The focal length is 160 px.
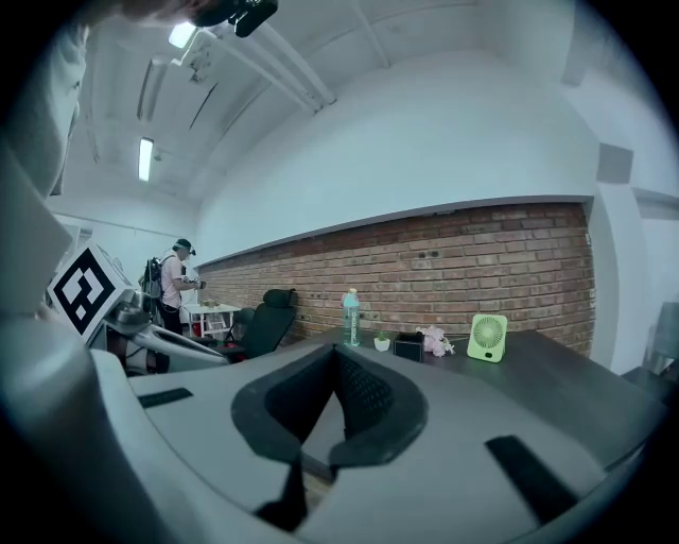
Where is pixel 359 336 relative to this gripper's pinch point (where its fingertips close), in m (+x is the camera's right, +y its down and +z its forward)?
(0.107, 0.274, 0.636)

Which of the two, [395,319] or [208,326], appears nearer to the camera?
[395,319]

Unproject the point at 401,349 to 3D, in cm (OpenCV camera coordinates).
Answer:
(19.1, 24.3, 44.0)

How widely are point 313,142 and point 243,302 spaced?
6.304 ft

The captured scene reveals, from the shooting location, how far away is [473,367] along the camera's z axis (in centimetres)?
39.5

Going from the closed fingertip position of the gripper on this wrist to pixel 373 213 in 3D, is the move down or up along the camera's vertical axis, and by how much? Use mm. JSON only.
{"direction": "up", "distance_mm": 377}

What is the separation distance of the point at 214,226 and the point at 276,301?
226.4 cm

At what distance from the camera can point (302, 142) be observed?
1313mm

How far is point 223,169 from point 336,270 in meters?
3.168

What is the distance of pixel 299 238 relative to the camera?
128.5cm

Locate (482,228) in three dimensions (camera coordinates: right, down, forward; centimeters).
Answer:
(78.4, -21.9, 69.0)

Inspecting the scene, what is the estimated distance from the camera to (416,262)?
0.872 m

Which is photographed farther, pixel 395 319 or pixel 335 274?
pixel 335 274

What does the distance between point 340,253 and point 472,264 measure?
834 mm

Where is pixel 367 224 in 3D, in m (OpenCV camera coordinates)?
(0.196, -0.299, 1.051)

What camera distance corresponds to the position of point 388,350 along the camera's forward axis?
2.132 ft

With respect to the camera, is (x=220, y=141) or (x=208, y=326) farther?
(x=220, y=141)

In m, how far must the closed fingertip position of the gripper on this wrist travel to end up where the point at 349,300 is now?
0.650

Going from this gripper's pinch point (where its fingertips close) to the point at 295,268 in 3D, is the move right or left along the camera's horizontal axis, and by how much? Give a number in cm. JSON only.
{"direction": "left", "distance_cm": 36.9}

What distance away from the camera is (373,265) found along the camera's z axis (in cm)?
100.8

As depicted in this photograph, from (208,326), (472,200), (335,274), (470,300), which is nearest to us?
(472,200)

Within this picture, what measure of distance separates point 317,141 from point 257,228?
1026mm

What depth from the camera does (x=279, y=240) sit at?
133.6 cm

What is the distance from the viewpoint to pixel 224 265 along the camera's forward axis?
2.246m

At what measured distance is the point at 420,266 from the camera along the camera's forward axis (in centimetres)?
85.9

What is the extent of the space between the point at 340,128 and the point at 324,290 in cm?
135.3

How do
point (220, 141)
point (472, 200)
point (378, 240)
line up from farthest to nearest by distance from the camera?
1. point (220, 141)
2. point (378, 240)
3. point (472, 200)
